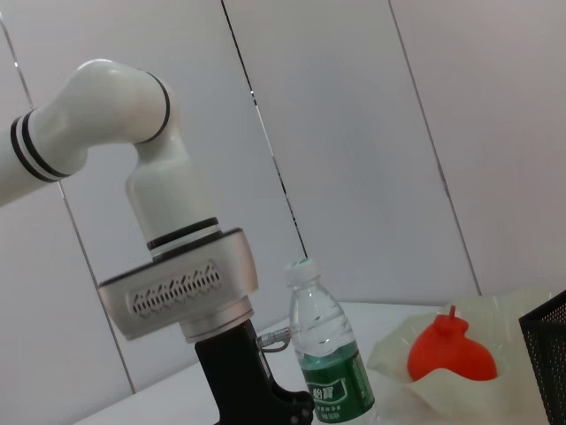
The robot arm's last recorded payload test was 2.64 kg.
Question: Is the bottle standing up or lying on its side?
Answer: Standing up

Question: whether point x=325, y=292 is farther from the viewer than point x=229, y=179
(Y/N)
Answer: N

Question: hey which is further back, point x=335, y=204 or point x=146, y=153
Answer: Point x=335, y=204 is the farther one.

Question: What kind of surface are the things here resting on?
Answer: A plain white tabletop

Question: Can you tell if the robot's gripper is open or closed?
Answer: No, its fingers aren't clearly visible

Question: how far behind the bottle @ x=329, y=354, depth-wise, is point x=271, y=328, in mm?
Answer: 538 millimeters farther.

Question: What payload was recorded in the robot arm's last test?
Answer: The last recorded payload test for the robot arm was 2.64 kg.

